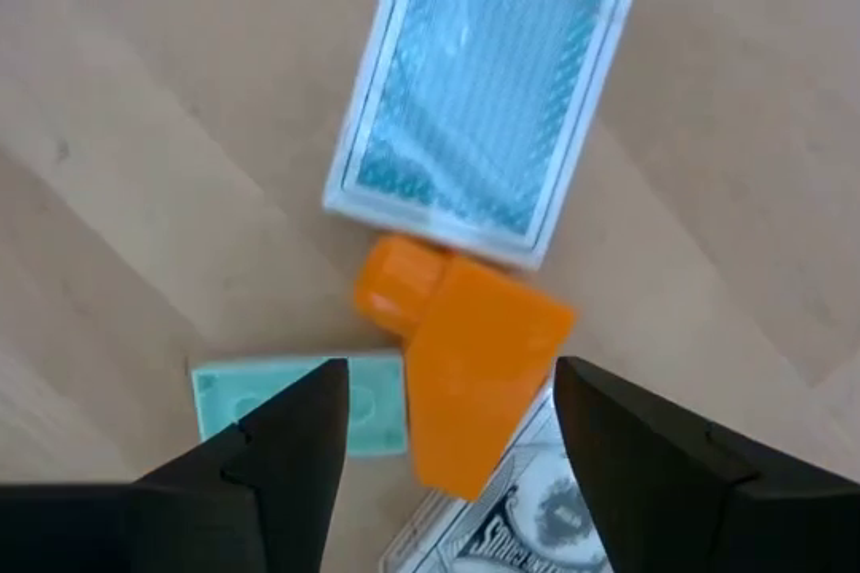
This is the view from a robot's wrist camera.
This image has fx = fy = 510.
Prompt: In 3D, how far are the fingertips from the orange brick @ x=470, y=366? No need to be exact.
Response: I'd put it at 3 cm.

